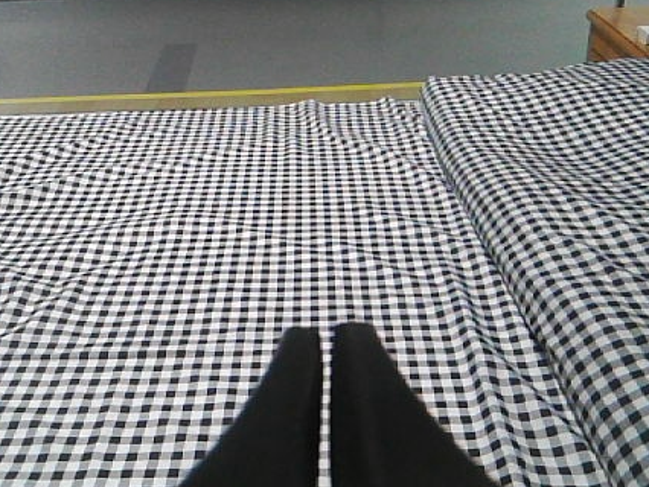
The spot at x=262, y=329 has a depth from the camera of 856 mm.
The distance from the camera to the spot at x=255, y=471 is 78 mm.
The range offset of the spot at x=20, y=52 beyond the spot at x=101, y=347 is 2697 mm.
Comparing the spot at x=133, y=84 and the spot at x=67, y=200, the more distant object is the spot at x=133, y=84.
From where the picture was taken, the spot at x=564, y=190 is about 963 mm away.
